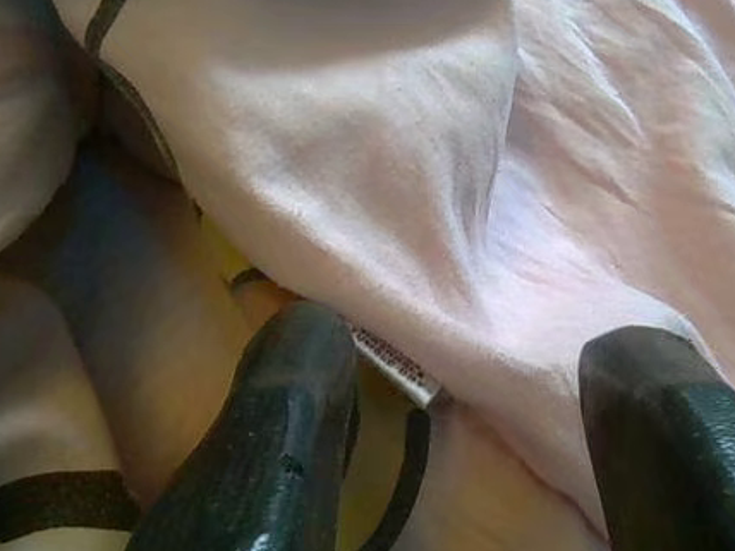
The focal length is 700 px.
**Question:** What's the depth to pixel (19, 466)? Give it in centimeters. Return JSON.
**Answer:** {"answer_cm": 12.2}

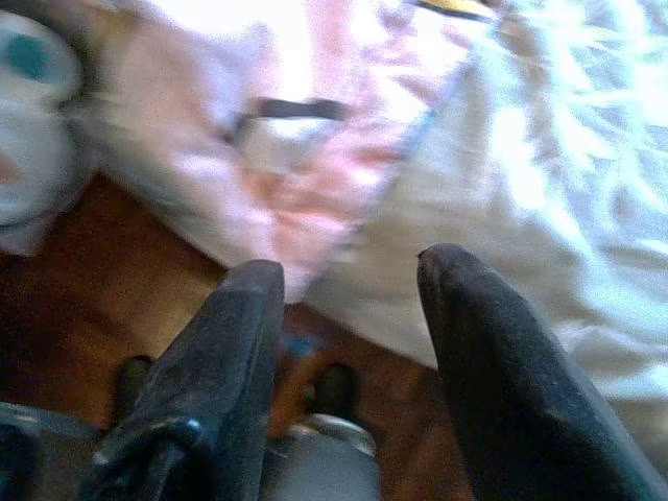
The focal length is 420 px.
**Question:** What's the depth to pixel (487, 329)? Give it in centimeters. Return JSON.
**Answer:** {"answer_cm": 6.6}

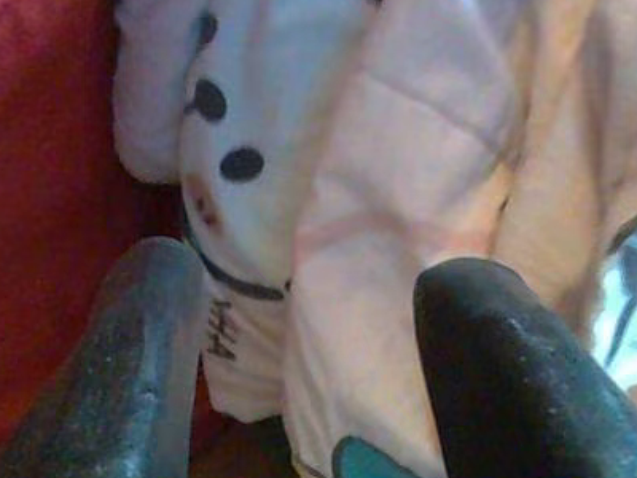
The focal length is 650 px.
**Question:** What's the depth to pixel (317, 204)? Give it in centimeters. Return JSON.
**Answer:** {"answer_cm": 25.9}

